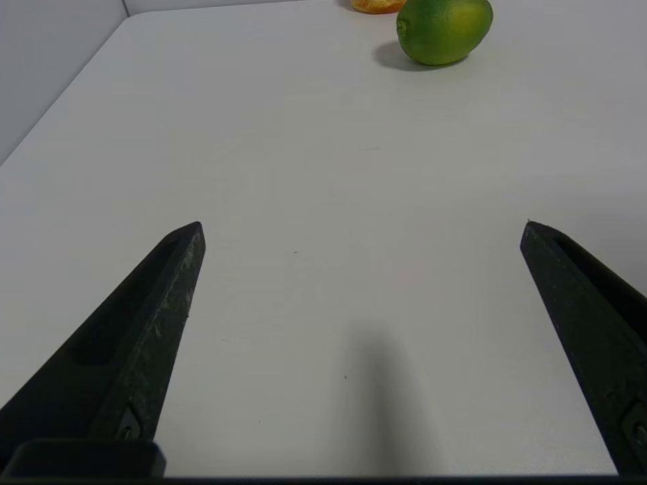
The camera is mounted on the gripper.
**i need the depth for the spot at pixel x=565, y=300
(Unit: m)**
Roughly 0.10 m from the viewpoint.

**The spot at pixel x=553, y=382: less than 0.3 m from camera?**
Yep

**Determine whether the spot at pixel x=420, y=25 or the spot at pixel x=164, y=261 is closer to the camera.**
It looks like the spot at pixel x=164, y=261 is nearer.

**Which is at a greater distance from the camera, the spot at pixel x=293, y=126 or the spot at pixel x=142, y=54?**
The spot at pixel x=142, y=54 is further.

**What's the z-distance of the spot at pixel x=515, y=122 from the camera (m)?**
The camera is 0.32 m from the spot at pixel x=515, y=122.

**How far is the spot at pixel x=142, y=54 located from the spot at pixel x=420, y=25 (m)?**
About 0.29 m.

**Estimate how far the spot at pixel x=553, y=382 lies from the spot at pixel x=565, y=300 in the physical scene. (Unit: m)**
0.10 m or so.

